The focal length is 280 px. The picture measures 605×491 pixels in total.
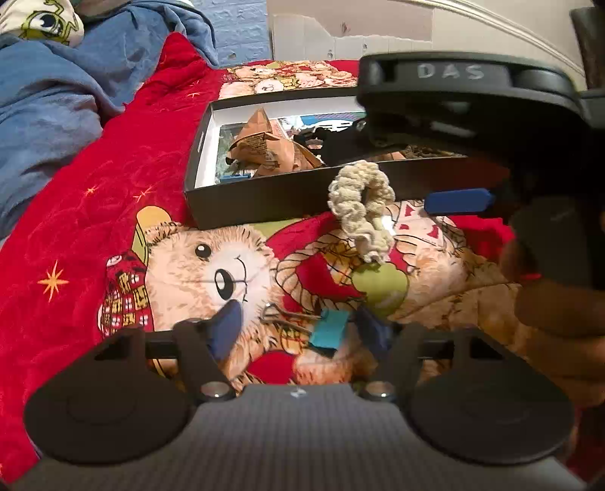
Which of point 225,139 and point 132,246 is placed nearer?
point 132,246

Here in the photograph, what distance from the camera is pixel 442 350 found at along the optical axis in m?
0.083

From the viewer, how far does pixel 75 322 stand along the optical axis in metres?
0.148

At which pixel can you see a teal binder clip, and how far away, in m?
[330, 331], 0.151 m

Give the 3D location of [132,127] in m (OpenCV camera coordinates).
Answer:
(-0.285, -0.194, 0.395)

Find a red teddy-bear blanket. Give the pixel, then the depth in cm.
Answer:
[95, 234], 21.1 cm

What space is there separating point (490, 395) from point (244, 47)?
110.4cm

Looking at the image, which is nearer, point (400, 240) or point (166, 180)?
point (400, 240)

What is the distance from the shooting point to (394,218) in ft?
0.716

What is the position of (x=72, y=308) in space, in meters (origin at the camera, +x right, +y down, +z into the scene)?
(-0.170, 0.051, 0.156)

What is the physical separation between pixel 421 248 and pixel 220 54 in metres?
1.003

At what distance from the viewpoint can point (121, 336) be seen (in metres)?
0.079

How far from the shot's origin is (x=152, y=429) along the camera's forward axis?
0.042m

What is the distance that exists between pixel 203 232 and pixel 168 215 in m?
0.044

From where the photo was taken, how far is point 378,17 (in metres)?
0.838

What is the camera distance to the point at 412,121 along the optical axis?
0.333ft

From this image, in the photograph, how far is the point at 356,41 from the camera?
90.1 centimetres

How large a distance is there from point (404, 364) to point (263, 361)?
0.298 ft

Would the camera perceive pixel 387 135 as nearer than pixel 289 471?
No
